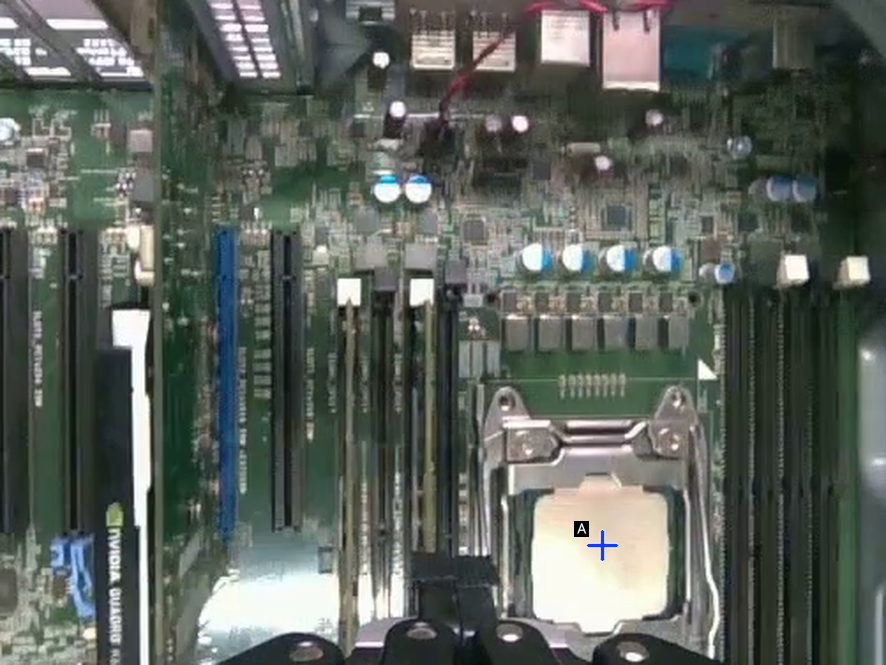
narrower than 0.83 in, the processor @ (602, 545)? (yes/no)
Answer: No
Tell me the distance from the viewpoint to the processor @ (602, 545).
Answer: 8.5 in
